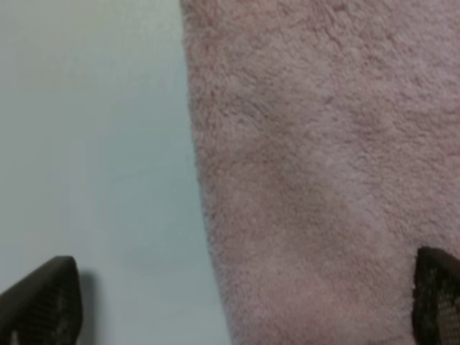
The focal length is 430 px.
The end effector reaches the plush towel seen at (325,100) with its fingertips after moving 2.0 cm right, 4.9 cm up and 1.0 cm forward.
